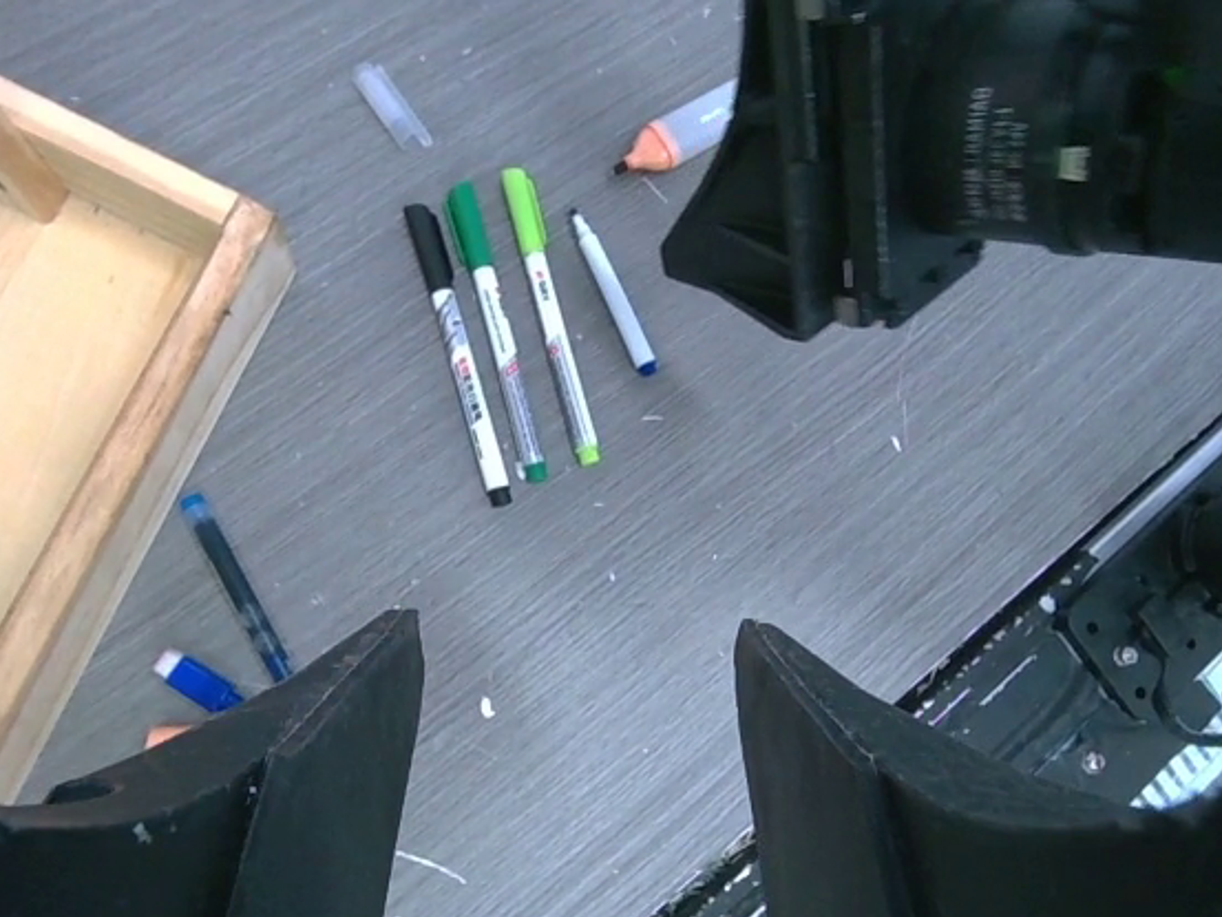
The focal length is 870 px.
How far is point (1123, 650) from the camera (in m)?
0.42
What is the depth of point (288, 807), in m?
0.08
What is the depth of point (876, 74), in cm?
19.5
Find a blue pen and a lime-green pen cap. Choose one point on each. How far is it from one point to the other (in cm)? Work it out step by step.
Blue pen: pixel (182, 672), depth: about 34.2 cm
Lime-green pen cap: pixel (522, 197), depth: about 39.6 cm
Offset across the image: about 24.7 cm
Depth offset = 39.6 - 34.2 = 5.4 cm
Total distance = sqrt(offset across the image^2 + depth offset^2) = sqrt(24.7^2 + 5.4^2) = 25.3 cm
